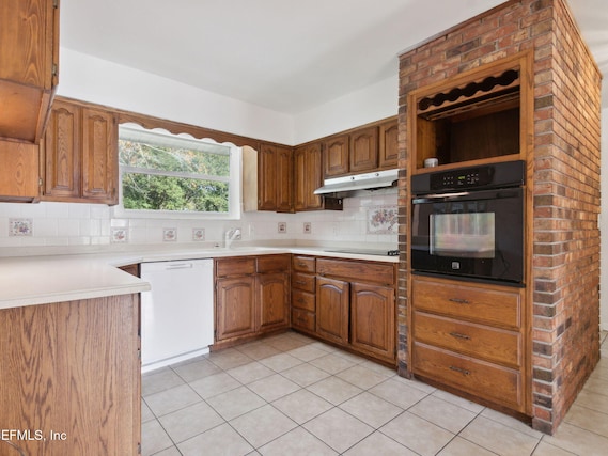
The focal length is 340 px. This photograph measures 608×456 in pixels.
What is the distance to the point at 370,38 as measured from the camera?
2518 mm

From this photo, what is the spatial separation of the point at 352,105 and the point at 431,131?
1.13 meters

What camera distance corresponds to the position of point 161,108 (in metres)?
3.12

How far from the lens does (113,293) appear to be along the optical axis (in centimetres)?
122

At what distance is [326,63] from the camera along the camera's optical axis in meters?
2.91

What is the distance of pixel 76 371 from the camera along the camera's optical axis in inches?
47.4

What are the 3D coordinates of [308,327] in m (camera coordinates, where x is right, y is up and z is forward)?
(0.04, -1.00, 3.42)

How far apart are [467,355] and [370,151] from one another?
192 centimetres

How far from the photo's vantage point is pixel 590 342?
267cm

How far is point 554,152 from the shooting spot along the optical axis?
1945 millimetres

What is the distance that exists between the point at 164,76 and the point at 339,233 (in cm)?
238

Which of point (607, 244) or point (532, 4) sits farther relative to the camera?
point (607, 244)

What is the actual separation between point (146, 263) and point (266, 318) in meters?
1.32

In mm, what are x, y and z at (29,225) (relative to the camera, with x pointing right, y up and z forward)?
(-2173, 16, 2612)

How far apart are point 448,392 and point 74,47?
3.76 m

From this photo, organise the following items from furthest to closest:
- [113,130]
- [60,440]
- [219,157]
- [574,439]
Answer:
[219,157] → [113,130] → [574,439] → [60,440]

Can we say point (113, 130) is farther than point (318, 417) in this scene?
Yes

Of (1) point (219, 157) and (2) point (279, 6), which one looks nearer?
(2) point (279, 6)

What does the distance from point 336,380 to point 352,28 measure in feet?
8.30

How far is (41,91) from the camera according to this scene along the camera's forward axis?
3.85ft

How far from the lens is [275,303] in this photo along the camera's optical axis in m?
3.49

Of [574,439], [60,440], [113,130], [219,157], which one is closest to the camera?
[60,440]

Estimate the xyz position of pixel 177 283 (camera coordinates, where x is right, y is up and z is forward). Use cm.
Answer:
(-106, -47, 283)
